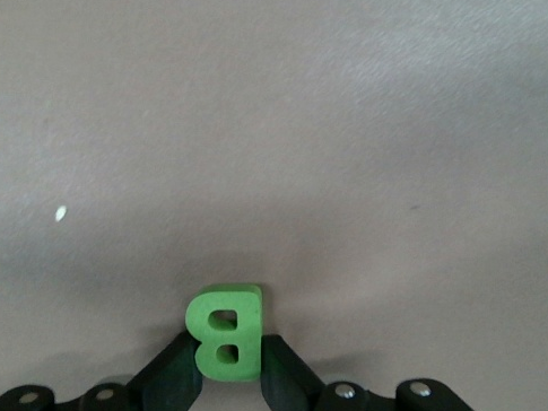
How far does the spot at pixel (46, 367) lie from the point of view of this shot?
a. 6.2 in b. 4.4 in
a

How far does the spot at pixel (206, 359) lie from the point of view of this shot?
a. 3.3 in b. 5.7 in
b

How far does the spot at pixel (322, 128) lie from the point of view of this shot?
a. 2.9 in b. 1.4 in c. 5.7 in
c

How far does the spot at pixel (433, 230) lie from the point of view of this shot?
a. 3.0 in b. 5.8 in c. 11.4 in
b

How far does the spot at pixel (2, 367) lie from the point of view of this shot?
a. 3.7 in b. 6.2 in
b

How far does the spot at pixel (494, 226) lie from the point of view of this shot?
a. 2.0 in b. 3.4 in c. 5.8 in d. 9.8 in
c

